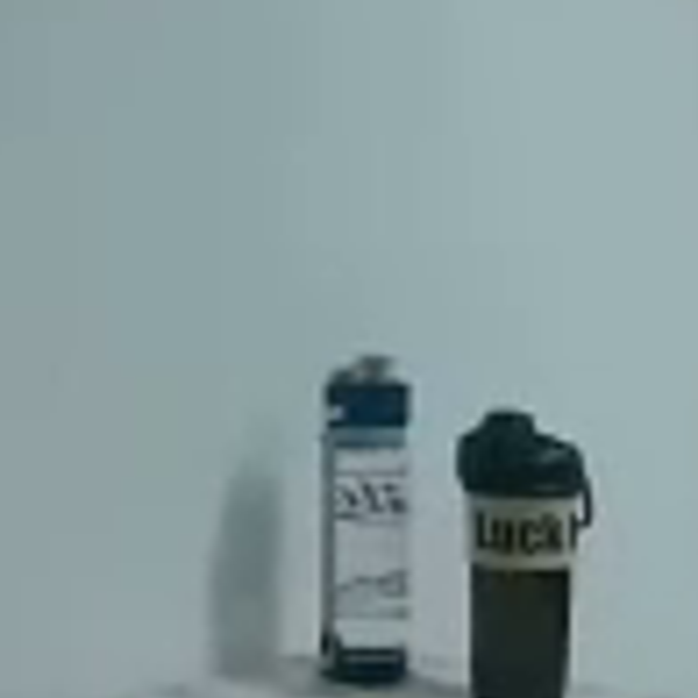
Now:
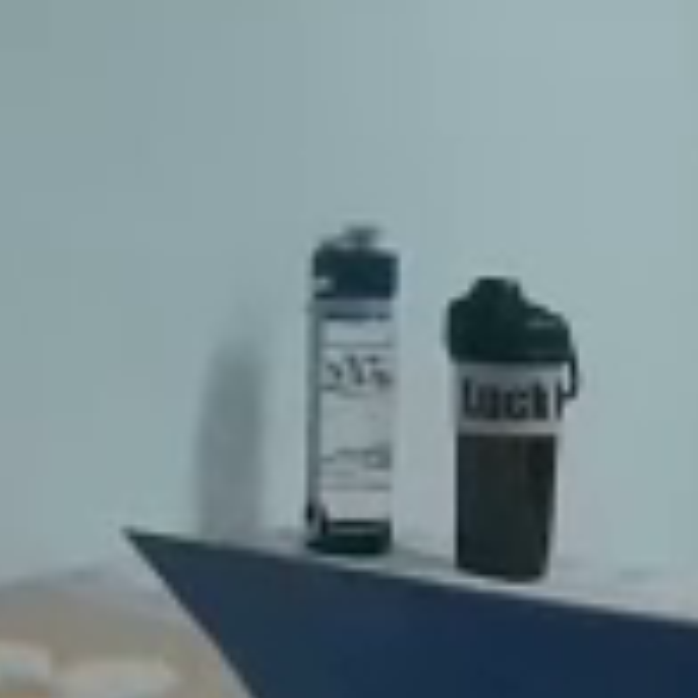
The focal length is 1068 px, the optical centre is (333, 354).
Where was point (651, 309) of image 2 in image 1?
[671, 420]
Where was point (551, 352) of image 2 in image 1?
[565, 485]
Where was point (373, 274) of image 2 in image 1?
[386, 402]
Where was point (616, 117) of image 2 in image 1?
[631, 221]
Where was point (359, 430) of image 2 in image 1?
[374, 558]
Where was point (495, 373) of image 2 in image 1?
[507, 507]
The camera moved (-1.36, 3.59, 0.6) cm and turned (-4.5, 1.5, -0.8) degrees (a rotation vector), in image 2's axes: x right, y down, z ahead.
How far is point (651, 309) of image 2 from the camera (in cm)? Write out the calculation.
In image 1: (671, 420)
Lens distortion: too large to triangulate
Depth ≈ 158.1 cm
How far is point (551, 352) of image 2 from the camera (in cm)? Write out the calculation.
In image 1: (565, 485)
Lens distortion: small
Without the rotation = (565, 485) rotated by (4.5, -1.5, 0.8) degrees = (533, 403)
Shift in y = 403 − 352 = 51 px
Pixels from centre = 403 − 354 = 49 px
Depth = (focal length × move down − pixels from centre × move ahead) ÷ shift = (1068 × 3.59 − 49 × 0.6) ÷ 51 = (3834.12 − 29.4) ÷ 51 = 3804.72 ÷ 51 = 74.6 cm
